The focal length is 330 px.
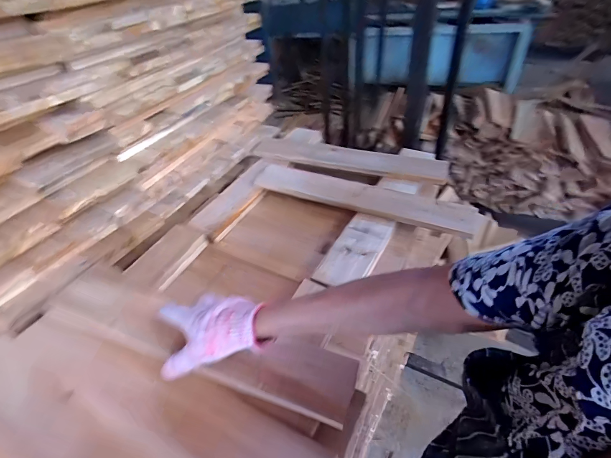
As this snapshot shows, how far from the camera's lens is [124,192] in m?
0.645

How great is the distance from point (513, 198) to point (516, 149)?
0.864ft

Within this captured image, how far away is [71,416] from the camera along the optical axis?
408mm

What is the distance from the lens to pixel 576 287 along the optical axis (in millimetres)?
228

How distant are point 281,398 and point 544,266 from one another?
30.6 cm

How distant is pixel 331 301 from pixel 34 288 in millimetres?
549

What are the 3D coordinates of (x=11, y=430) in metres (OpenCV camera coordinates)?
(-0.355, 0.243, 0.393)

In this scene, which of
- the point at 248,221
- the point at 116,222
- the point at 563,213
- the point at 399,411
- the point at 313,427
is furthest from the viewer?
the point at 563,213

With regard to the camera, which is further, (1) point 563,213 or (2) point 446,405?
(1) point 563,213

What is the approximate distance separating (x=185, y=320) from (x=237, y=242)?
276 millimetres

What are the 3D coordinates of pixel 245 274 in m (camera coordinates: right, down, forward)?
(-0.116, 0.088, 0.632)

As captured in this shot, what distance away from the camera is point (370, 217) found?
673mm

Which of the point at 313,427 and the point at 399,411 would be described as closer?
the point at 313,427

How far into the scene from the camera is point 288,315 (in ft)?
1.303

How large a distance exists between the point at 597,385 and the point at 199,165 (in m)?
0.813

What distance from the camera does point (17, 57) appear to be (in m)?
0.449

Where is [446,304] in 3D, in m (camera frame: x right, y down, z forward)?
(0.154, 0.082, 0.356)

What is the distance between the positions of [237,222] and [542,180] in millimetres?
1652

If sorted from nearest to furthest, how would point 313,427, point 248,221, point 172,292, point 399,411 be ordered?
point 313,427 < point 172,292 < point 248,221 < point 399,411

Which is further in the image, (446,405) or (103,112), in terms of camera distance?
(446,405)

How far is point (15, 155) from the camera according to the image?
0.480 meters

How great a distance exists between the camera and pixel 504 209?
1769mm

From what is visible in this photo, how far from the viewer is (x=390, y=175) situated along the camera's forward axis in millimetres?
767
